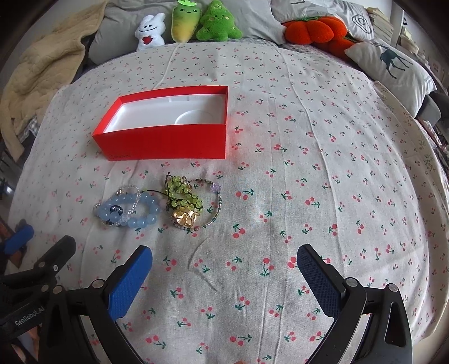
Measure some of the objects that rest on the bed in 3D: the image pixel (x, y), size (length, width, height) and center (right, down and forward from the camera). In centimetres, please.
- blue bead bracelet: [110, 212], [8.4, 5.6, 1.6], [-11.6, 2.2, 17.1] cm

